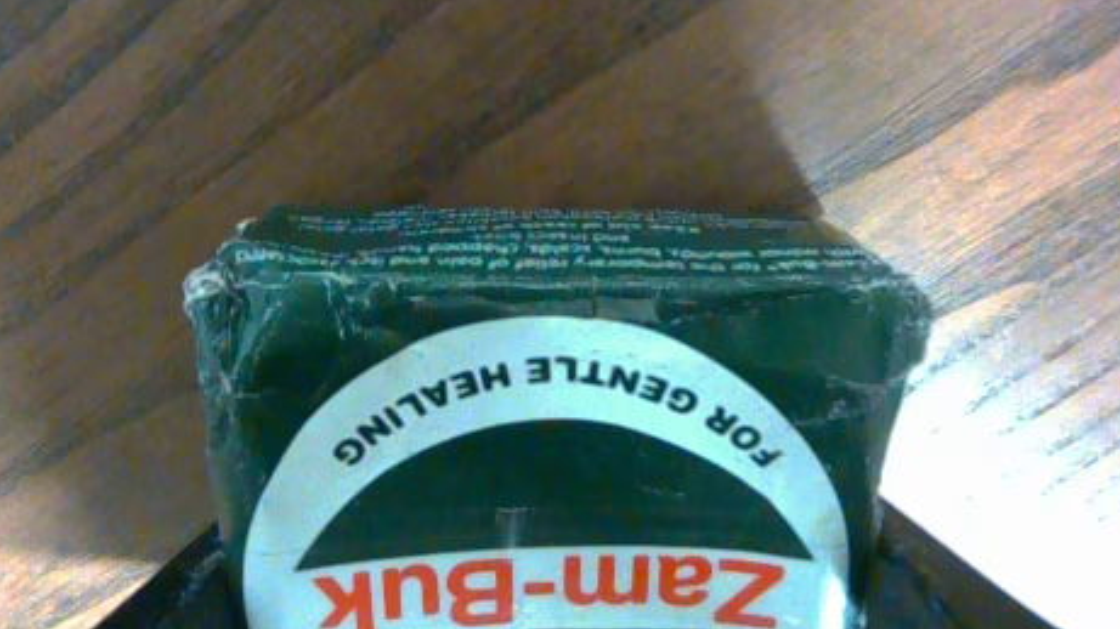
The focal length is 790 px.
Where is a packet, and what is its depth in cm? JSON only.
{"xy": [552, 404], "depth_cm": 6.2}
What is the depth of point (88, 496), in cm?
9.8
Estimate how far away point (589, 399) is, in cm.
6.2
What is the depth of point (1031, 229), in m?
0.091
